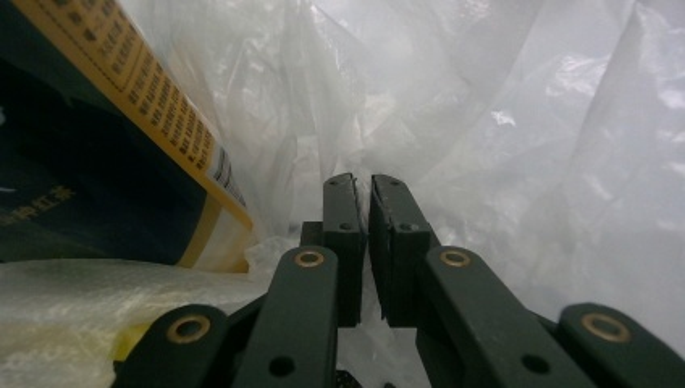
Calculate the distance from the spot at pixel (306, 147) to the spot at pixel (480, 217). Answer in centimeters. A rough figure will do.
7 cm

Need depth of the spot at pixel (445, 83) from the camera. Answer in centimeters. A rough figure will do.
17 cm

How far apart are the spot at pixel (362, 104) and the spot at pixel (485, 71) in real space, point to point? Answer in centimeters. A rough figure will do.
6 cm

